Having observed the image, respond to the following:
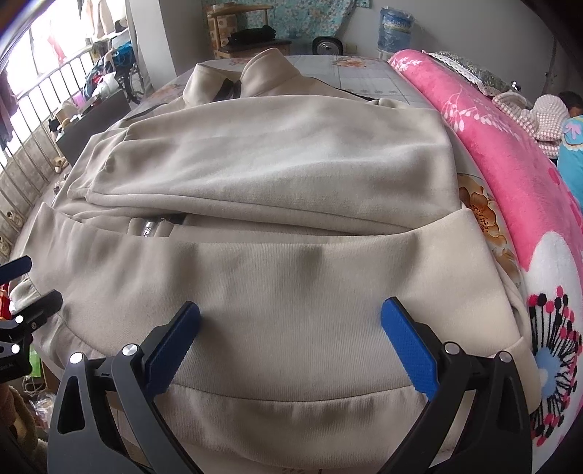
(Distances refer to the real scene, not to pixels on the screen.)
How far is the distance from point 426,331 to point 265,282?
0.08 metres

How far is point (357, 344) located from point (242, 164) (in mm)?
151

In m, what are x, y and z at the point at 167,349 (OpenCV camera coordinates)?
(-0.048, 0.043, 0.073)

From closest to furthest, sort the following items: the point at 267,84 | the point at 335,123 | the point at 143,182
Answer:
the point at 143,182, the point at 335,123, the point at 267,84

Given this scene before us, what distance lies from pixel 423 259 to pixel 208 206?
137 mm

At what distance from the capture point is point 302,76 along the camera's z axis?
0.799 ft

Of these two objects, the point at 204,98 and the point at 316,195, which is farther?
the point at 204,98

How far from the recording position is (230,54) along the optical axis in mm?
911

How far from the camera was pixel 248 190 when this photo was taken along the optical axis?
138 mm

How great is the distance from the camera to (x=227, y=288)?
0.12 metres

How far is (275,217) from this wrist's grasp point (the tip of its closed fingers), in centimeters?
5.2

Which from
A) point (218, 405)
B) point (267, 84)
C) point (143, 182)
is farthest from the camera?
point (267, 84)

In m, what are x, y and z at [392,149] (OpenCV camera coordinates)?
(0.085, -0.075, 0.158)

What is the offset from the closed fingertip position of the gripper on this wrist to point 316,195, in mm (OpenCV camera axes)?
(15, -64, 1)

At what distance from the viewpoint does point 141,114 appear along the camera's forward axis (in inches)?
10.85

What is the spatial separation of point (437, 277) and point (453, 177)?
8.4cm

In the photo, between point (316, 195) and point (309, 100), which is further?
point (309, 100)

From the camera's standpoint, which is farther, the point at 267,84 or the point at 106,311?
the point at 267,84

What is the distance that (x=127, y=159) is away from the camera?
188mm

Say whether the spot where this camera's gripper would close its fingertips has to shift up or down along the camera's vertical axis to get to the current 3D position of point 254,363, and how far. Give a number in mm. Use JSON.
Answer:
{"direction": "down", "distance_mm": 23}

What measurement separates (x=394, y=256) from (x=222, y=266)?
9.8 cm

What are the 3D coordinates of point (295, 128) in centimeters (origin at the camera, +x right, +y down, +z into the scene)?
(0.6, -10.5, 19.0)

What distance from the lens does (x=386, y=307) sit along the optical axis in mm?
101

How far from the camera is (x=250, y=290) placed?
118 millimetres

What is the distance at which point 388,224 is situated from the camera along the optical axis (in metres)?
0.12

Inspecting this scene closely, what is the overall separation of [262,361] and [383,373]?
0.199 ft

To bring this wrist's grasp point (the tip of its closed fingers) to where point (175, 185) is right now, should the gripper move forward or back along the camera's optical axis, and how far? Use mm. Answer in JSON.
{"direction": "forward", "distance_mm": 21}
